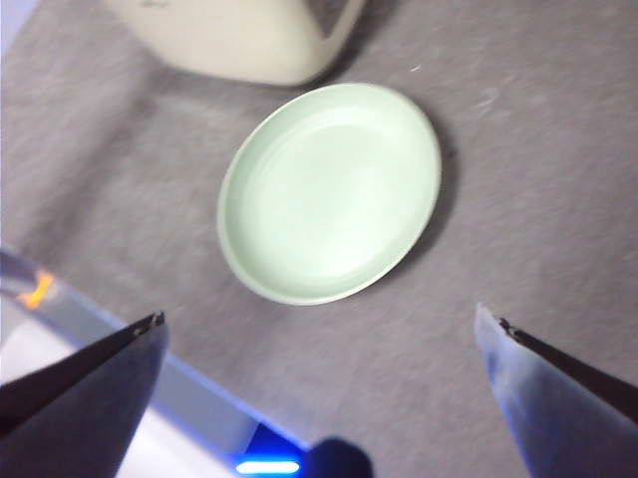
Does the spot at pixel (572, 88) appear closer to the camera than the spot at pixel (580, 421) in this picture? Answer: no
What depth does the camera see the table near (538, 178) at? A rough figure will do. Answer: roughly 33 centimetres
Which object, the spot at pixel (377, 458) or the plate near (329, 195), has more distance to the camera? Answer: the plate near (329, 195)
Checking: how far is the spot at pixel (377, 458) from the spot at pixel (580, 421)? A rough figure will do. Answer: roughly 25 centimetres
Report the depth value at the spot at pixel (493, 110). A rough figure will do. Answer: roughly 36 centimetres
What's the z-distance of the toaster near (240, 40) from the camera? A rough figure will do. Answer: roughly 39 centimetres
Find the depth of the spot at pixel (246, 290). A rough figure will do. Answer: roughly 40 centimetres
